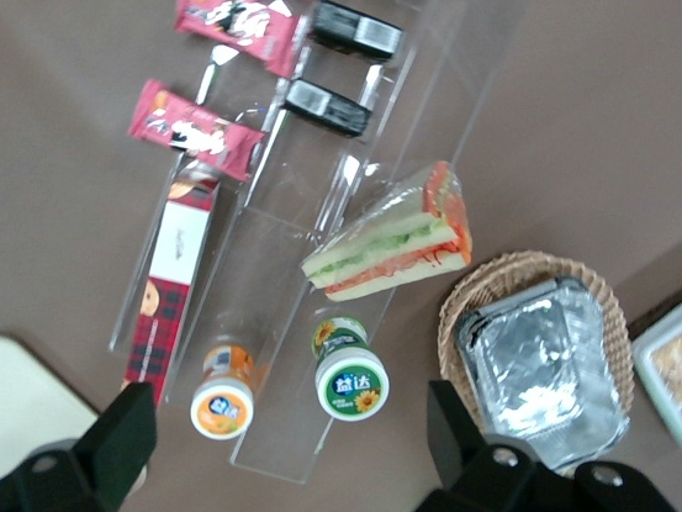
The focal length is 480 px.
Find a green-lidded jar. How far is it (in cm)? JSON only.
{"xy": [350, 379], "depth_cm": 35.7}
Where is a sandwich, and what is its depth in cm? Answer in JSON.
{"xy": [411, 237], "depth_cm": 32.4}
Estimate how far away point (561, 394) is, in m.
0.594
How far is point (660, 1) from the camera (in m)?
0.544
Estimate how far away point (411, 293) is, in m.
0.596
